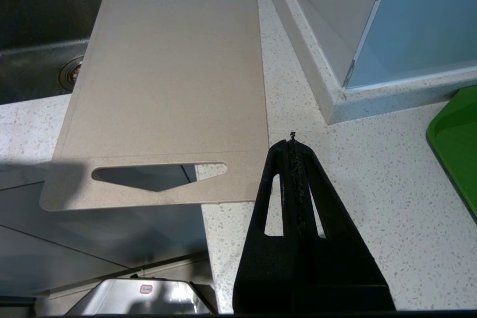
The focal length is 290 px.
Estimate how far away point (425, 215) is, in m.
0.31
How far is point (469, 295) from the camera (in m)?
0.27
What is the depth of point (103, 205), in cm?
30.7
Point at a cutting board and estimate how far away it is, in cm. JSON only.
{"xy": [170, 88], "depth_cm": 38.1}
